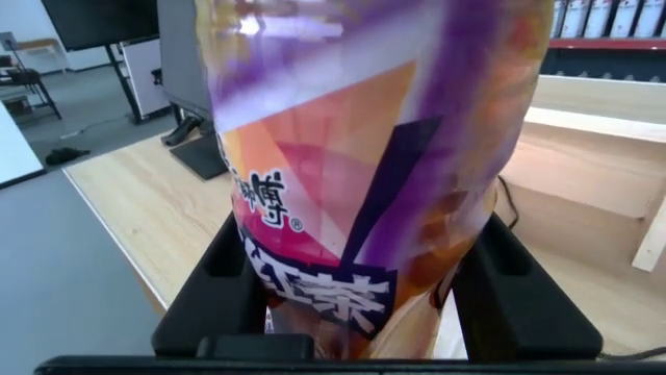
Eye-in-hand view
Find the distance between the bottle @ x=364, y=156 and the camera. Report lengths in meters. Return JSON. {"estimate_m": 0.057}
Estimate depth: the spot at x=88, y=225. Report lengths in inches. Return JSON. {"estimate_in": 93.5}
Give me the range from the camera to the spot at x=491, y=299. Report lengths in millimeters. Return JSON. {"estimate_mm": 74}
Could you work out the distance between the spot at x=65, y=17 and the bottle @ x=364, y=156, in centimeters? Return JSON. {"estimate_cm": 359.7}
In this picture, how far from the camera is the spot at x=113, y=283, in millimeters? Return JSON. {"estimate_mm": 1855}
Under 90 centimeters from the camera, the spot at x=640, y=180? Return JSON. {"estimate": true}
